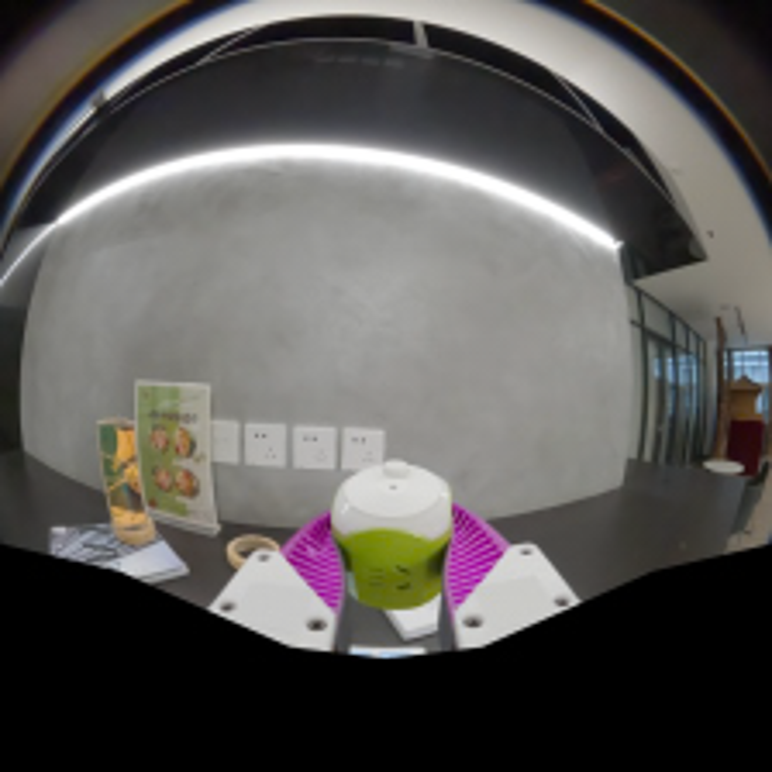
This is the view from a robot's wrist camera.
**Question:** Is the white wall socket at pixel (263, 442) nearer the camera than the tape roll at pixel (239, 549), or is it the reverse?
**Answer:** the tape roll

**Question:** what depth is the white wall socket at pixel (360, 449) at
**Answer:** about 61.6 cm

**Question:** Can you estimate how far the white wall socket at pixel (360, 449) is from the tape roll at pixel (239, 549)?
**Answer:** about 32.1 cm

